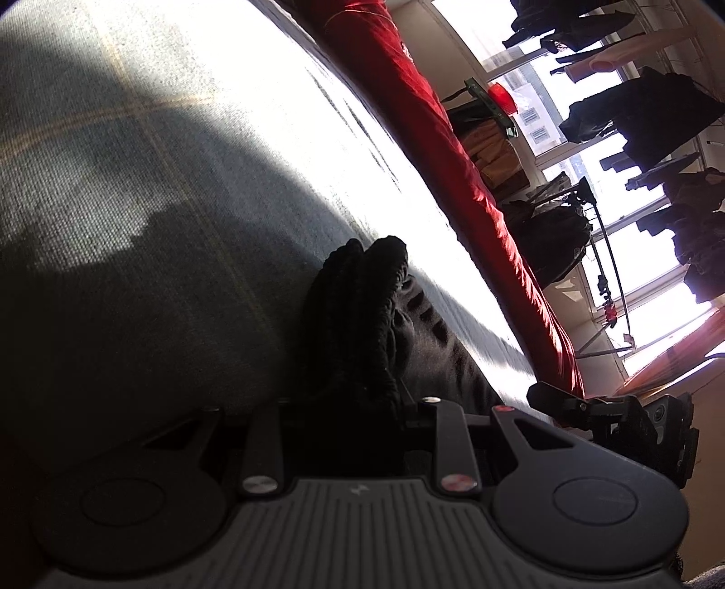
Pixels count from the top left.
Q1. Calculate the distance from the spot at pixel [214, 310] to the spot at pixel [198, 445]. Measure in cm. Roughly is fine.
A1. Best guess: 5 cm.

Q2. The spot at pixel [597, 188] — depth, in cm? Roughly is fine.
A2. About 208 cm.

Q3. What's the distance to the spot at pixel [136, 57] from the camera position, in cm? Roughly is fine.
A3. The spot at pixel [136, 57] sits about 11 cm away.

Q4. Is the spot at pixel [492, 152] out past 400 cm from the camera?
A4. Nope.

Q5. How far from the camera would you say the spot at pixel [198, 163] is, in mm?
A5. About 126 mm from the camera.

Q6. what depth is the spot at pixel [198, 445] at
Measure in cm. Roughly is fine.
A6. Roughly 7 cm from the viewpoint.

